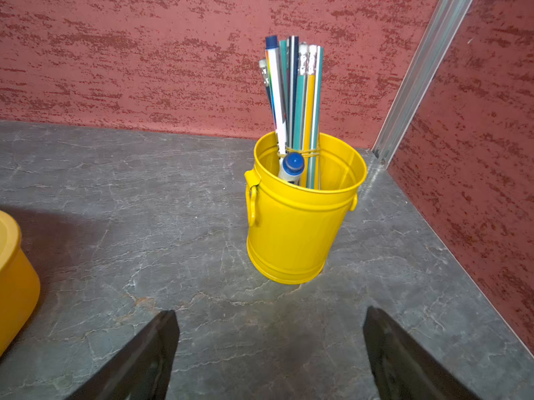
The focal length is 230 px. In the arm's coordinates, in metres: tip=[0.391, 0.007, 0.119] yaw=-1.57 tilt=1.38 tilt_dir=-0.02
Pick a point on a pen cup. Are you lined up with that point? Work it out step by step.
Pen cup: pixel (299, 228)
Where the gripper would land, going straight down: (255, 398)
Gap right in the picture ≈ 0.026 m
Gap up in the picture ≈ 0.081 m
Picture right, in the arm's axes = (cos(yaw), sin(yaw)) = (cos(-1.57), sin(-1.57)) = (0.001, -1.000)
Picture up, in the arm's axes = (-sin(yaw), cos(yaw)) = (1.000, 0.001)
Move = gap right × picture right + gap up × picture up = 0.026 × (0.001, -1.000) + 0.081 × (1.000, 0.001) = (0.081, -0.026) m
Goal = tip + move = (0.391, 0.007) + (0.081, -0.026) = (0.472, -0.019) m
Distance to move = √(0.081² + (-0.026)²) = 0.085 m
Lined up (within 0.02 m)? 0.085 ≥ 0.02, so no
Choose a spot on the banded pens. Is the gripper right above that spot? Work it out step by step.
Banded pens: pixel (294, 87)
Where the gripper would land, going straight down: (255, 398)
Gap right in the picture ≈ 0.015 m
Gap up in the picture ≈ 0.144 m
Picture right, in the arm's axes = (cos(yaw), sin(yaw)) = (cos(-1.57), sin(-1.57)) = (0.001, -1.000)
Picture up, in the arm's axes = (-sin(yaw), cos(yaw)) = (1.000, 0.001)
Move = gap right × picture right + gap up × picture up = 0.015 × (0.001, -1.000) + 0.144 × (1.000, 0.001) = (0.144, -0.015) m
Goal = tip + move = (0.391, 0.007) + (0.144, -0.015) = (0.535, -0.008) m
Distance to move = √(0.144² + (-0.015)²) = 0.145 m
Lined up (within 0.02 m)? 0.145 ≥ 0.02, so no
